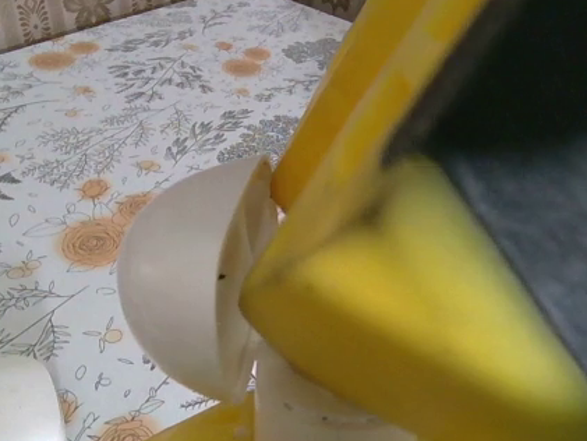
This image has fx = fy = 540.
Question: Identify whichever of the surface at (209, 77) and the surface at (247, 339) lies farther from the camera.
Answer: For the surface at (209, 77) versus the surface at (247, 339), the deeper object is the surface at (209, 77).

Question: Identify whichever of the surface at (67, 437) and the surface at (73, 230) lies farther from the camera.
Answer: For the surface at (67, 437) versus the surface at (73, 230), the deeper object is the surface at (73, 230).

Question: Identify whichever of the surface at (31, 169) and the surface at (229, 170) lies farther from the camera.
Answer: For the surface at (31, 169) versus the surface at (229, 170), the deeper object is the surface at (31, 169).

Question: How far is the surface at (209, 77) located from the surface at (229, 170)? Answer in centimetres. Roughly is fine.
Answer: The direct distance between the surface at (209, 77) and the surface at (229, 170) works out to 50 centimetres.

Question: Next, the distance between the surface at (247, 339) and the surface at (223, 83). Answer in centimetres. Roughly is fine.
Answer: Measured point to point, the surface at (247, 339) and the surface at (223, 83) are 50 centimetres apart.

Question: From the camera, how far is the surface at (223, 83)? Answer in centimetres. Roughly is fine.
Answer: From the lens, the surface at (223, 83) is about 54 centimetres away.

